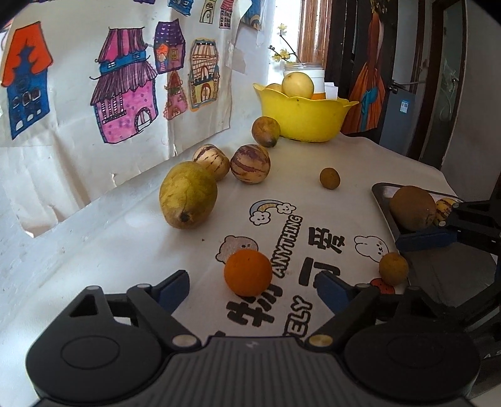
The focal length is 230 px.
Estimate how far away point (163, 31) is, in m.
0.168
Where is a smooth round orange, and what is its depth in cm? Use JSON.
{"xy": [247, 269], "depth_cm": 14.7}
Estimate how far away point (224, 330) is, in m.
0.133
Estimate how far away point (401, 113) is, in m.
1.433
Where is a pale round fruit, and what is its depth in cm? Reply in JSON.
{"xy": [296, 84], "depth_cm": 33.4}
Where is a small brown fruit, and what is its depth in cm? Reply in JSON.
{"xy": [329, 177], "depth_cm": 28.7}
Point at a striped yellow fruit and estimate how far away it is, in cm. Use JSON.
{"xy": [207, 156], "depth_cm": 26.0}
